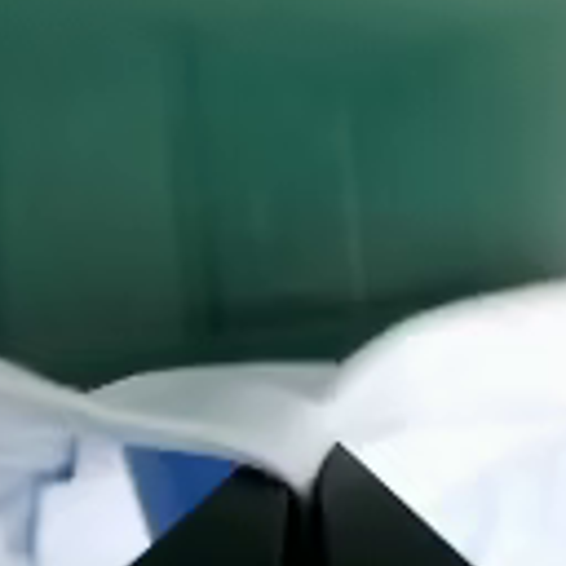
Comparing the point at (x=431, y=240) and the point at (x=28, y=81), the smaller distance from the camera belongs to the point at (x=28, y=81).
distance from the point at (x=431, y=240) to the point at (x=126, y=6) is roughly 142 millimeters
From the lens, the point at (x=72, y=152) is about 318 millimeters away.
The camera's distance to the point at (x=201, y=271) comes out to 339 millimeters.
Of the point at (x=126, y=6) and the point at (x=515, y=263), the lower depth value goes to the point at (x=126, y=6).
